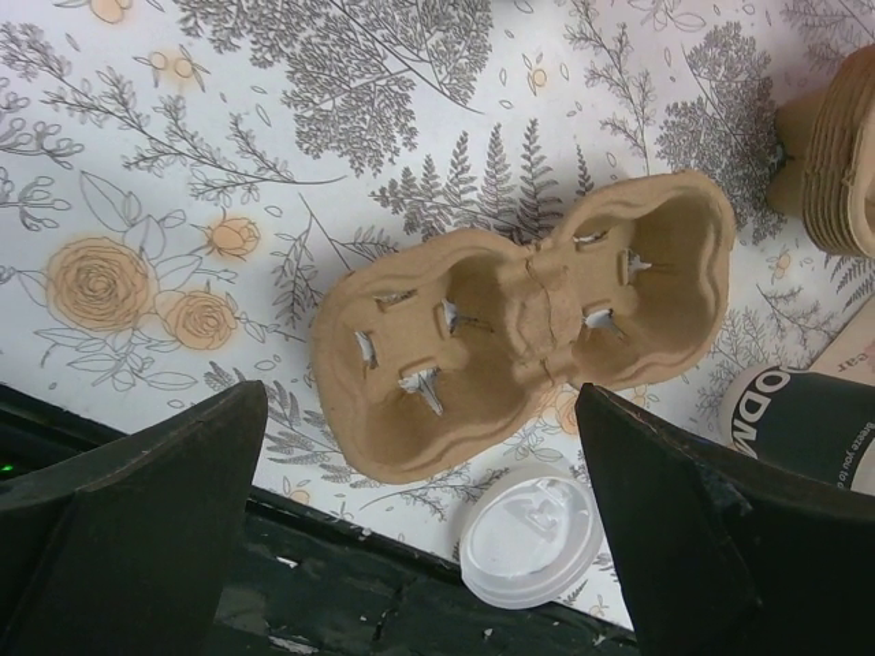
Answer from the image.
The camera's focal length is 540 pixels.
- tool tip to the lid at column 533, row 533 along axis: 3.4 cm.
- L/R offset to the lid at column 533, row 533: 6.7 cm to the right.
